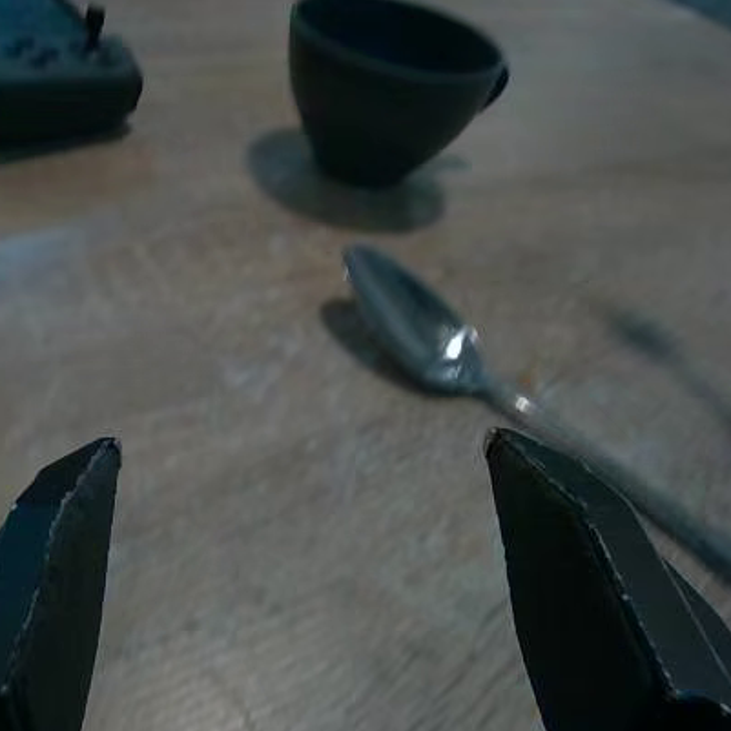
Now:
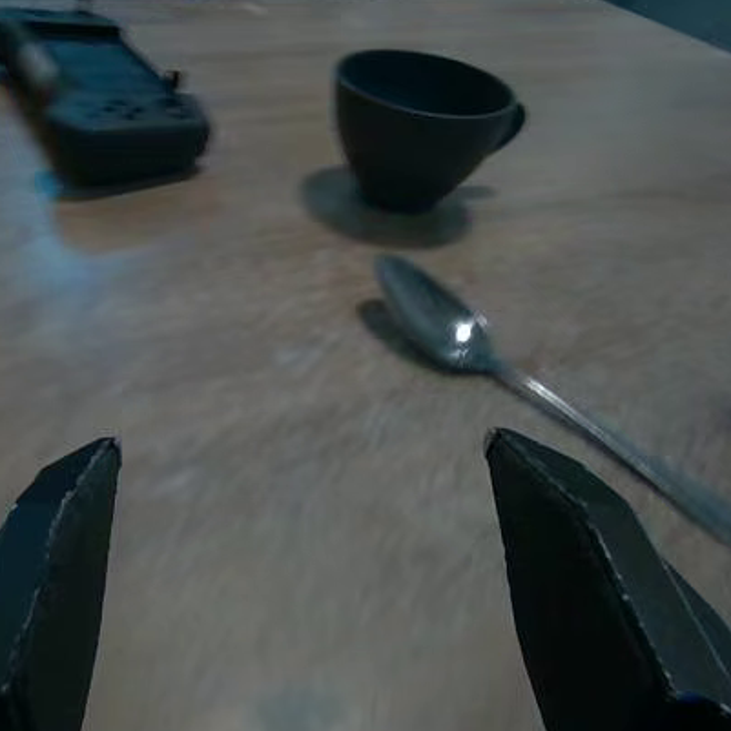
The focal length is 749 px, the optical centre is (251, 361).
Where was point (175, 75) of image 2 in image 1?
[99, 14]
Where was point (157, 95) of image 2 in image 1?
[74, 36]
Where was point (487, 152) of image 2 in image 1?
[469, 119]
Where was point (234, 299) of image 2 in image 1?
[172, 300]
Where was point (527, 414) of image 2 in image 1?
hidden
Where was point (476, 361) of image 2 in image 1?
[466, 382]
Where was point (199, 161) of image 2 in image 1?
[126, 119]
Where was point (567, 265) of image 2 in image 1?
[554, 254]
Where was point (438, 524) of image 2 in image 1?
[433, 604]
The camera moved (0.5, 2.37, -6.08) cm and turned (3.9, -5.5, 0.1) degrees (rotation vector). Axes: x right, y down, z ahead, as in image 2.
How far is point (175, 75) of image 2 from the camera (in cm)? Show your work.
Same point in image 1: (99, 14)
Lens distortion: small
Corrected for the turn = (99, 14) rotated by (-3.9, 5.5, -0.1) degrees = (175, 79)
Shift in y = 79 − 75 = 4 px, too small to triangulate
Estimated depth ≈ 41.0 cm
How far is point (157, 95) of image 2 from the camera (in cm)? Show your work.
Same point in image 1: (74, 36)
Lens distortion: small
Corrected for the turn = (74, 36) rotated by (-3.9, 5.5, -0.1) degrees = (152, 100)
Shift in x = 152 − 157 = -5 px, too small to triangulate
Estimated depth ≈ 39.8 cm
